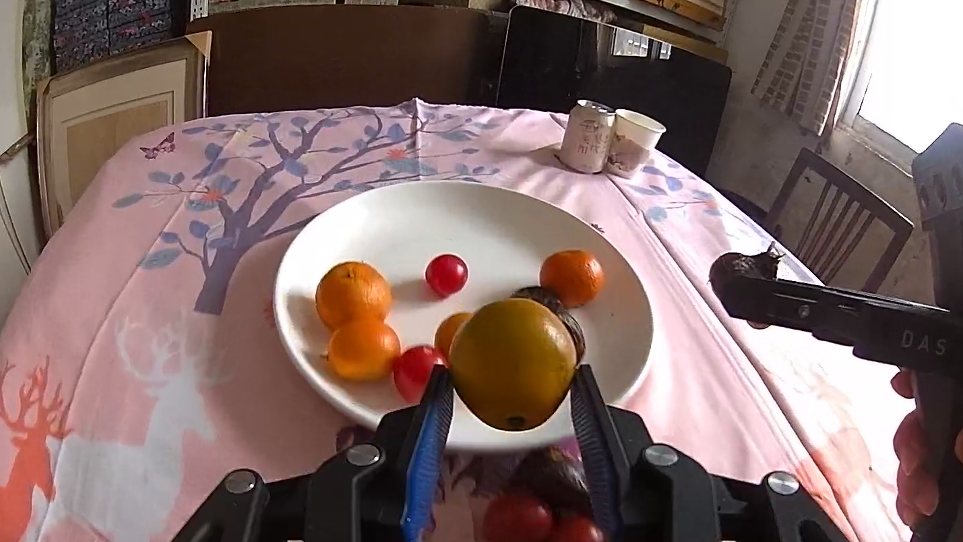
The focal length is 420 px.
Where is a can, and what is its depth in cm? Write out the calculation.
Position in the image: (589, 131)
Edges: (565, 130), (609, 144)
Size in pixels = sqrt((609 - 565)**2 + (144 - 130)**2) = 46 px
True size ~ 6.1 cm
Depth = focal length * true size / size in pixels = 420 * 6.1 / 46 = 55.7 cm
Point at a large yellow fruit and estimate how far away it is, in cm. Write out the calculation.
Position in the image: (514, 353)
Edges: (470, 409), (556, 316)
Size in pixels = sqrt((556 - 470)**2 + (409 - 316)**2) = 127 px
True size ~ 3.5 cm
Depth = focal length * true size / size in pixels = 420 * 3.5 / 127 = 11.6 cm
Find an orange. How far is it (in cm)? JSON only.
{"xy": [353, 289], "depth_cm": 22.6}
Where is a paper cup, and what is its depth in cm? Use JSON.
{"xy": [637, 134], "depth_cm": 52.0}
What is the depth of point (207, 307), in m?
0.238
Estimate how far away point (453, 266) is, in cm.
28.4
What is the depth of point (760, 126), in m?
1.349
